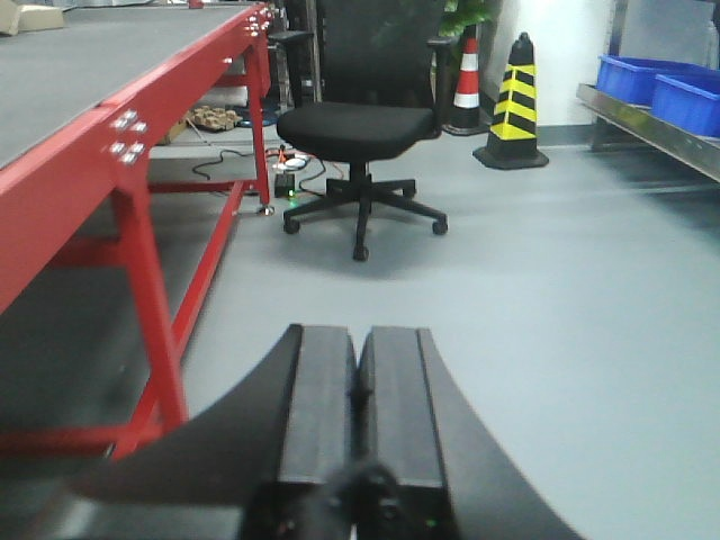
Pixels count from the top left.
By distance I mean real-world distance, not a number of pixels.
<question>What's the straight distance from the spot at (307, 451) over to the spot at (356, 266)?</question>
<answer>1.89 m.</answer>
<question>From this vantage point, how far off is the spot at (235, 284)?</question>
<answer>1.88 m.</answer>
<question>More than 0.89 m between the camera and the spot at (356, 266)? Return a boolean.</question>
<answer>True</answer>
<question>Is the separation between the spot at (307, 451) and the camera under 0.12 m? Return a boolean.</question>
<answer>True</answer>
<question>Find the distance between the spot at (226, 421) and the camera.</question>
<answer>0.09 m.</answer>
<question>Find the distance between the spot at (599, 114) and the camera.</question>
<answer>2.71 m.</answer>
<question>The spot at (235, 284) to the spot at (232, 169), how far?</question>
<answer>1.11 m.</answer>
